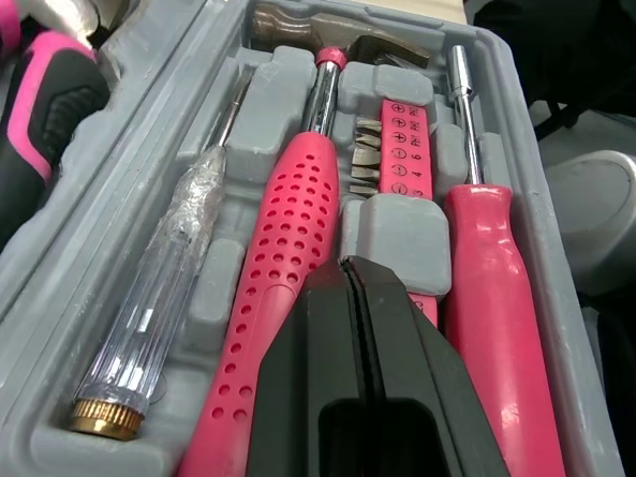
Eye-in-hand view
Question: please estimate depth for the spot at (135, 69)
Give it in m.
Answer: That's 0.132m.

Question: please estimate depth for the pink hammer at (281, 267)
Give it in m.
Answer: That's 0.100m.

Question: please estimate depth for the pink screwdriver at (497, 300)
Give it in m.
Answer: That's 0.102m.

Question: please estimate depth for the spot at (314, 226)
Give it in m.
Answer: That's 0.109m.

Question: please estimate depth for the spot at (92, 472)
Give it in m.
Answer: That's 0.070m.

Question: please estimate depth for the spot at (1, 204)
Give it in m.
Answer: That's 0.094m.

Question: quick q: the spot at (129, 116) under 0.068m from the cam? (yes/no)
Answer: No.

